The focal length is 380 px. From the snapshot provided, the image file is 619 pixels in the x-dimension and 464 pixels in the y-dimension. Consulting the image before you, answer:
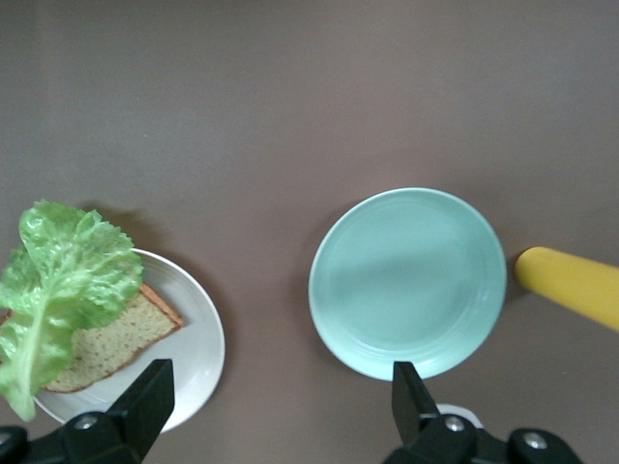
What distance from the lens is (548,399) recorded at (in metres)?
0.43

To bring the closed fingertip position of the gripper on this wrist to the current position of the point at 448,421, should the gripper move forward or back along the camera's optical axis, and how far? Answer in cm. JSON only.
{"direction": "back", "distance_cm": 5.9}

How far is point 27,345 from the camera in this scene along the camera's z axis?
302 millimetres

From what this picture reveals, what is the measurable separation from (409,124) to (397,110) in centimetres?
1.8

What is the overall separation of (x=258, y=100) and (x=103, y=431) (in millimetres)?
311

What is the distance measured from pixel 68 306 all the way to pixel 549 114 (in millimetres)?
492

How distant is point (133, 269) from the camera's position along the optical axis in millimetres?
327

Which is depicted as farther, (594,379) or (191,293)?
(594,379)

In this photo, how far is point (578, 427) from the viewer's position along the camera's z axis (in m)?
0.44

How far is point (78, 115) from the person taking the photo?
1.133 feet

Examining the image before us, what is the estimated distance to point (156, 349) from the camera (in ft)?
1.25

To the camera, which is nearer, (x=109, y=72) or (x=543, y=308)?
(x=109, y=72)

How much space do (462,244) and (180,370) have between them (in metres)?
0.32

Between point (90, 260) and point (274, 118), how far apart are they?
20.8 centimetres

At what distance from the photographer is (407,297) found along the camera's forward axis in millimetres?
392

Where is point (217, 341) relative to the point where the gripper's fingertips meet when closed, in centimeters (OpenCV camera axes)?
(-8.3, 4.7, 20.4)

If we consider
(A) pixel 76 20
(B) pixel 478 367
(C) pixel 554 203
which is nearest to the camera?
(A) pixel 76 20

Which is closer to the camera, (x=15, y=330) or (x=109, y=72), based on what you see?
(x=15, y=330)

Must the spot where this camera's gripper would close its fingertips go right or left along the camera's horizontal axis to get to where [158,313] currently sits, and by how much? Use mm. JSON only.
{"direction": "left", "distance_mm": 136}

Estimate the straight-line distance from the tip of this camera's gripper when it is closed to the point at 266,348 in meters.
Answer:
0.24

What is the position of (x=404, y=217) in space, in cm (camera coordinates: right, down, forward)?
(9.3, -1.7, 37.4)

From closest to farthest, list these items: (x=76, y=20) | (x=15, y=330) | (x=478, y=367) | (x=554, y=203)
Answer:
(x=15, y=330), (x=76, y=20), (x=554, y=203), (x=478, y=367)

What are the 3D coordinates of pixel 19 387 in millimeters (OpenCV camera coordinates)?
(-232, 122, 295)

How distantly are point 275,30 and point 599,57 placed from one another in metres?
0.32

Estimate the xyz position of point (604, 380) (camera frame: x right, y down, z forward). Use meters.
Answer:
(0.341, 0.172, 0.434)

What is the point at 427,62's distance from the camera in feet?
1.18

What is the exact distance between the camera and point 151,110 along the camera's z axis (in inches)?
13.75
